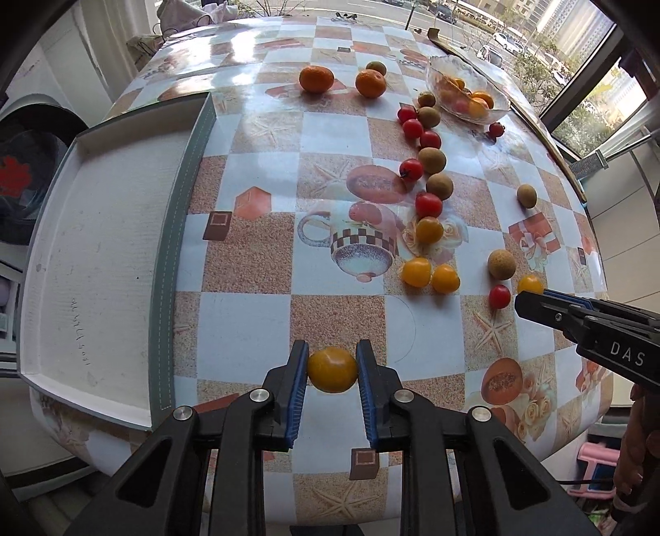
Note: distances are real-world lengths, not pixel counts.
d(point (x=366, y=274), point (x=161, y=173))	189 mm
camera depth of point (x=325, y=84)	199 mm
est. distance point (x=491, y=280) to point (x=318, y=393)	157 mm
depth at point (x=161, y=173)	167 mm
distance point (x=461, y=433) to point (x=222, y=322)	142 mm
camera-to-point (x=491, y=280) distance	178 mm
